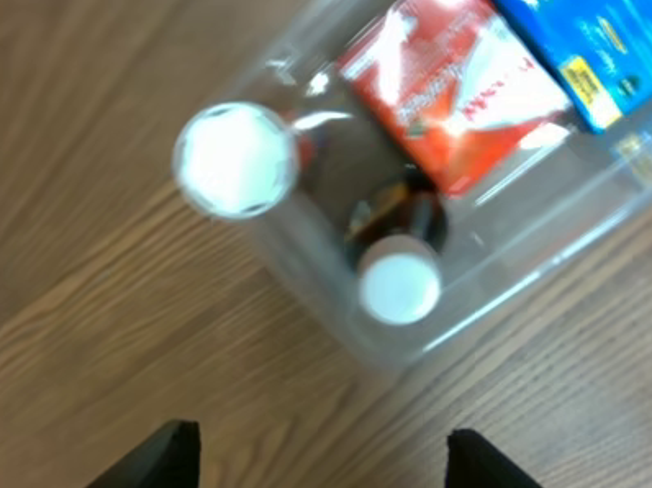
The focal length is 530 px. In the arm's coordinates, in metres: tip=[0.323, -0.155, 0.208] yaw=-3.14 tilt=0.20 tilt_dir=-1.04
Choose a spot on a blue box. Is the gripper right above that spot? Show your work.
Blue box: at (621, 22)
Where the gripper would land: (359, 214)
Gap right in the picture ≈ 0.113 m
Gap up in the picture ≈ 0.097 m
Picture right, in the arm's axes = (cos(yaw), sin(yaw)) = (cos(-3.14), sin(-3.14)) = (-1.000, -0.002)
Picture up, in the arm's axes = (-sin(yaw), cos(yaw)) = (0.002, -1.000)
Move = gap right × picture right + gap up × picture up = 0.113 × (-1.000, -0.002) + 0.097 × (0.002, -1.000) = (-0.113, -0.097) m
Target = tip + move = (0.323, -0.155) + (-0.113, -0.097) = (0.210, -0.252) m
Length of the move = √((-0.113)² + (-0.097)²) = 0.149 m
Lined up (within 0.02 m)? 0.149 ≥ 0.02, so no
